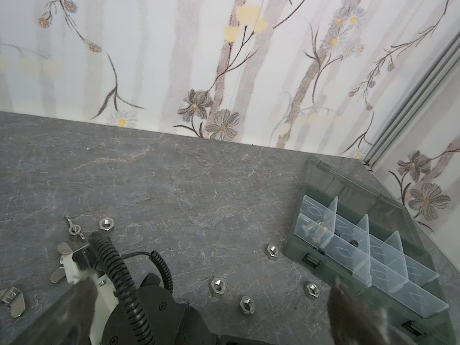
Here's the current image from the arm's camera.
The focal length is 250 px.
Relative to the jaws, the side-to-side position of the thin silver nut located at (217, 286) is 1.2 centimetres to the right.
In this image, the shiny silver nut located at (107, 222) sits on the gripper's left.
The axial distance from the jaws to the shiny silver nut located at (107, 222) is 27.8 centimetres.
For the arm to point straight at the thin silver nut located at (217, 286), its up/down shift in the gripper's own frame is 28.6 centimetres down.
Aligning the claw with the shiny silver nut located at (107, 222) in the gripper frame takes 17.8 centimetres to the left and 21.6 centimetres down.
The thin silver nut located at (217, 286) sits 41.3 centimetres from the camera.
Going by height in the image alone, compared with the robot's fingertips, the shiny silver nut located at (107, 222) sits higher.
